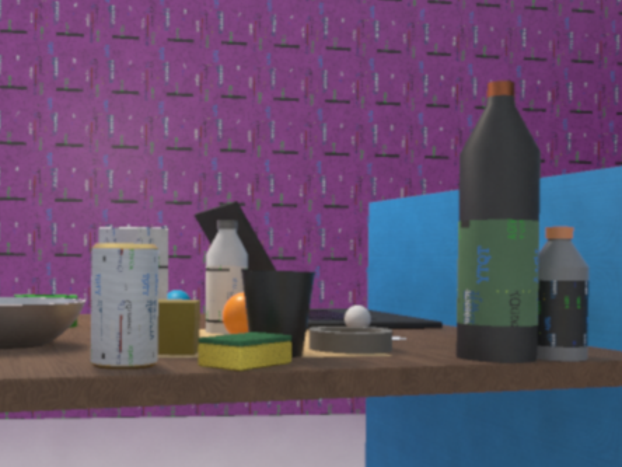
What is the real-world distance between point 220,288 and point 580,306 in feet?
1.622

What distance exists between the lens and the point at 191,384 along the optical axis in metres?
0.757

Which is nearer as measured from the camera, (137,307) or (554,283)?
(137,307)

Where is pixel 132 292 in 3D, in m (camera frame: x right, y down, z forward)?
(-0.172, 0.057, 0.773)

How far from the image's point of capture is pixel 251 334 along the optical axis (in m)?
0.853

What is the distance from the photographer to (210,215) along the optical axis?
143.5cm

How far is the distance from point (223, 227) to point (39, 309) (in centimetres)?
35.4

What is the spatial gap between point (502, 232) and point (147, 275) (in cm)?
38.5

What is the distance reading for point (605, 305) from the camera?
3.652 feet

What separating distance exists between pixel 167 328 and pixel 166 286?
0.378 meters

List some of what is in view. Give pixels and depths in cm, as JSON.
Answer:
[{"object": "bowl", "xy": [21, 320], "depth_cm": 89.7}, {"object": "bottle", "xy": [499, 236], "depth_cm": 90.2}]

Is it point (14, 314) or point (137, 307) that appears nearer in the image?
point (137, 307)

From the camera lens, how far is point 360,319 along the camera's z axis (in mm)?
1248

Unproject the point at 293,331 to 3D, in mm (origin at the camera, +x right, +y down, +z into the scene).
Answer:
(-20, 109, 898)

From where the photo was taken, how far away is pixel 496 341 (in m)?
0.898

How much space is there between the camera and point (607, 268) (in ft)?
3.655

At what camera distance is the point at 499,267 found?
900 millimetres
